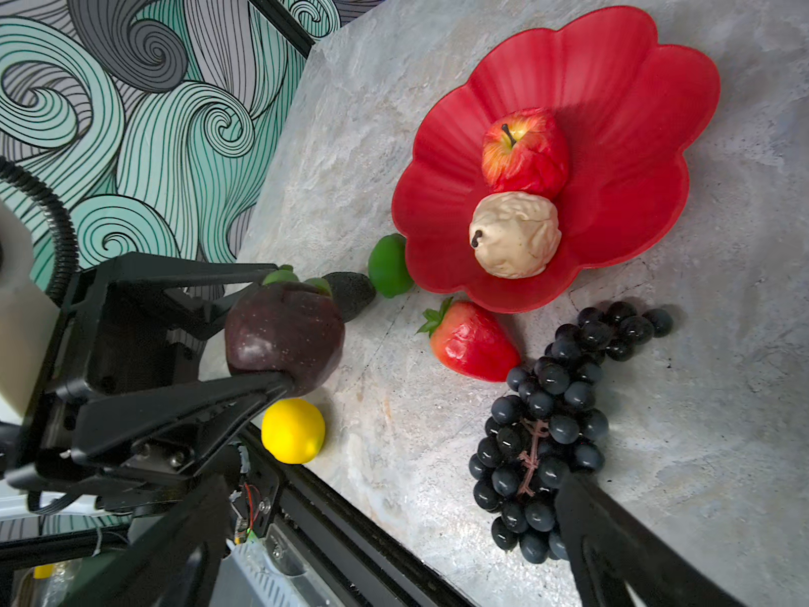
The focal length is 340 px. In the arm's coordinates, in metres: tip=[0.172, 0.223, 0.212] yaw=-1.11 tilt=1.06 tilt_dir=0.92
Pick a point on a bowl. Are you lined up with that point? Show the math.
Bowl: at (629, 63)
Going straight down, the gripper lands at: (549, 477)
Gap right in the image ≈ 0.109 m
Gap up in the image ≈ 0.272 m
Image right, in the arm's axes = (cos(yaw), sin(yaw)) = (cos(-1.11), sin(-1.11)) = (0.445, -0.896)
Image up, in the arm's axes = (-sin(yaw), cos(yaw)) = (0.896, 0.445)
Move = gap right · image right + gap up · image up = 0.109 · (0.445, -0.896) + 0.272 · (0.896, 0.445) = (0.292, 0.023) m
Target = tip + move = (0.172, 0.223) + (0.292, 0.023) = (0.464, 0.246) m
Distance to move = √(0.292² + 0.023²) = 0.293 m
Lined up (within 0.02 m)? 0.293 ≥ 0.02, so no
